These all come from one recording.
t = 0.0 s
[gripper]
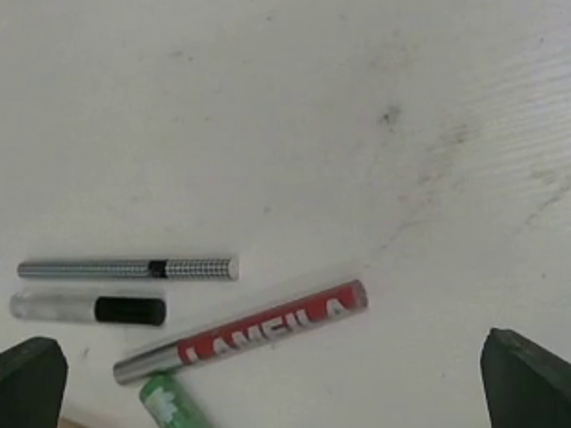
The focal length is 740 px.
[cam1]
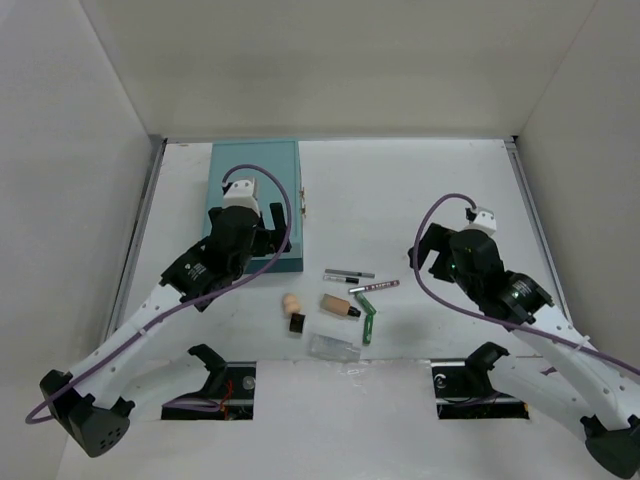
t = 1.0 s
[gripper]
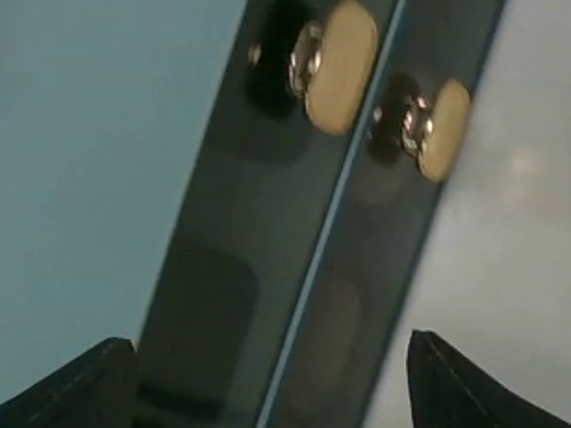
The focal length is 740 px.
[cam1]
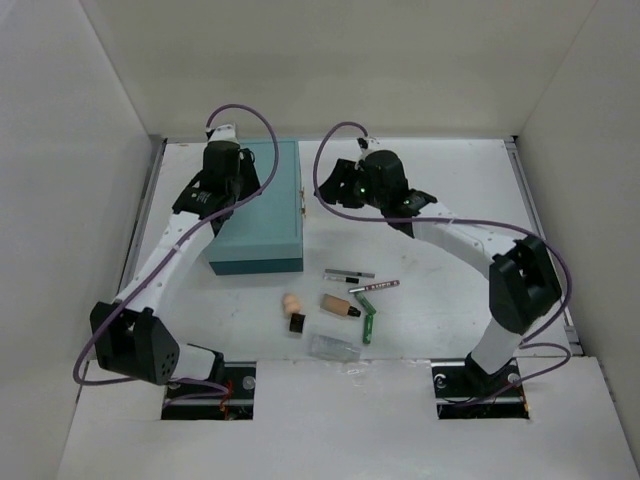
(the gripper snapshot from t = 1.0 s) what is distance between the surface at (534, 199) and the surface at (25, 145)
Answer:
The estimated distance from the surface at (25, 145) to the surface at (534, 199) is 20.6 cm.
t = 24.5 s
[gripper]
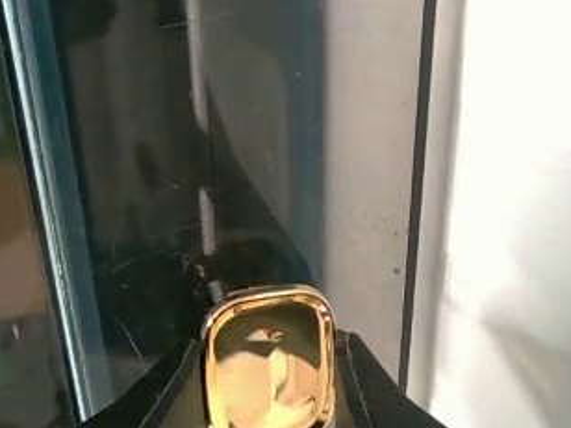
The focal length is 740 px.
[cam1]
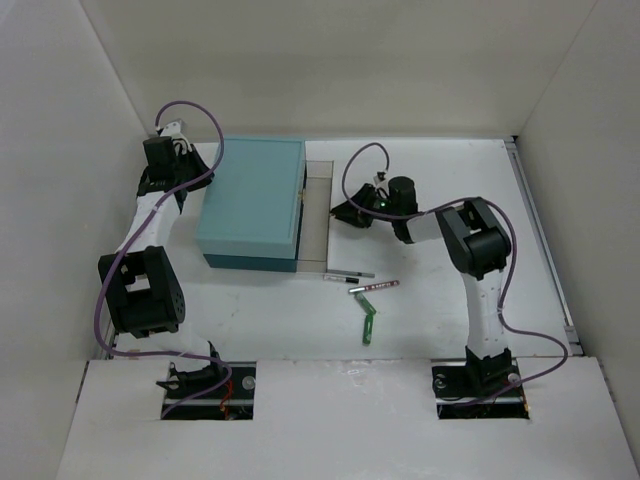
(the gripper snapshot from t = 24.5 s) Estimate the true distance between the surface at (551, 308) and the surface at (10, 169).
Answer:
In the real scene, the surface at (551, 308) and the surface at (10, 169) are separated by 15.1 cm, point to point.
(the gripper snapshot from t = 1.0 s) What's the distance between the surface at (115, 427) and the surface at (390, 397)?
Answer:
The distance of the surface at (115, 427) from the surface at (390, 397) is about 22.6 cm.
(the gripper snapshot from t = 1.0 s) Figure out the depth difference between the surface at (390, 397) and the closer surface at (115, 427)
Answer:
With the surface at (115, 427) set to zero depth, the surface at (390, 397) sits at 20.7 cm.
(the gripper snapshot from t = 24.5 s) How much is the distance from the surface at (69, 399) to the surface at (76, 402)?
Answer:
The segment joining the surface at (69, 399) and the surface at (76, 402) has a length of 0.3 cm.
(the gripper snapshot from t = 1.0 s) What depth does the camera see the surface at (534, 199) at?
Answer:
Along the camera's viewing axis, the surface at (534, 199) is 31.3 cm out.
